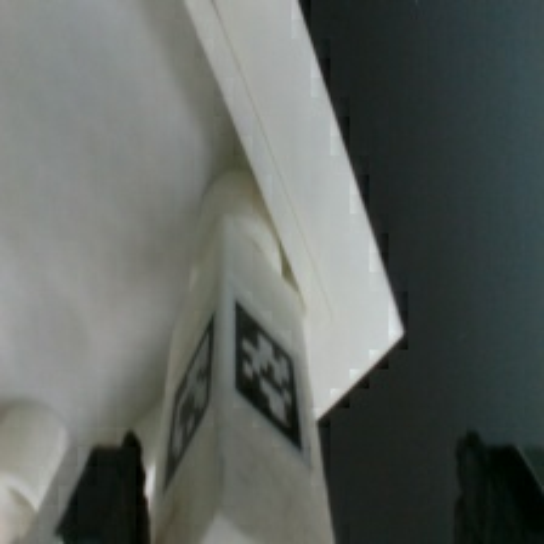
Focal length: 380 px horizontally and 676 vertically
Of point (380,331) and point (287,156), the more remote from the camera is point (380,331).
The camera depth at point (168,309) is 0.17 meters.
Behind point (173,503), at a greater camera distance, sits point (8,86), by 0.06 meters.
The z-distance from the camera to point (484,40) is 0.15 meters.
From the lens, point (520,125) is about 0.16 meters away.
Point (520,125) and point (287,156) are 0.10 meters apart.
